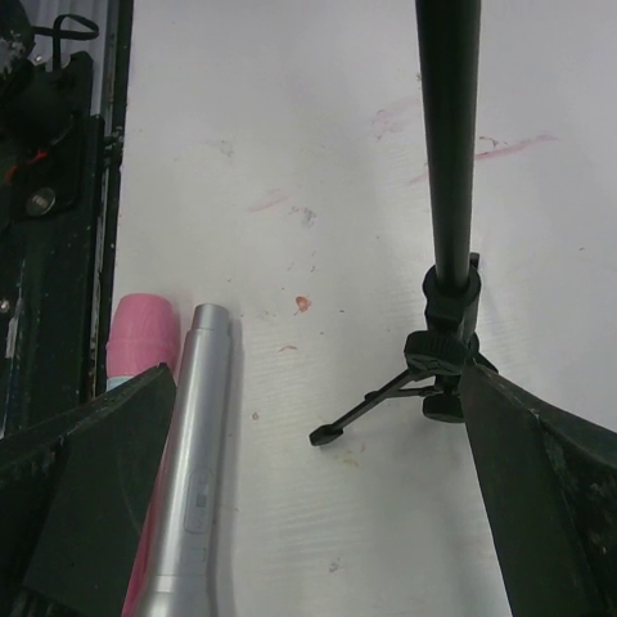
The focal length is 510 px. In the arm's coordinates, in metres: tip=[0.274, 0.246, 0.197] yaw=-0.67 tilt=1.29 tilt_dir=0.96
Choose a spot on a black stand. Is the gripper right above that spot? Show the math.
Black stand: pixel (437, 352)
Spot straight below the gripper: (386, 458)
Offset right in the image ≈ 0.036 m
Offset up in the image ≈ 0.013 m
Image right, in the arm's axes = (cos(yaw), sin(yaw)) = (cos(-0.67), sin(-0.67)) = (0.784, -0.621)
Image up, in the arm's axes = (-sin(yaw), cos(yaw)) = (0.621, 0.784)
Move = offset right × image right + offset up × image up = 0.036 × (0.784, -0.621) + 0.013 × (0.621, 0.784) = (0.036, -0.012) m
Goal = tip + move = (0.274, 0.246) + (0.036, -0.012) = (0.310, 0.234) m
Distance to move = √(0.036² + (-0.012)²) = 0.038 m
Lined up (within 0.02 m)? 0.038 ≥ 0.02, so no
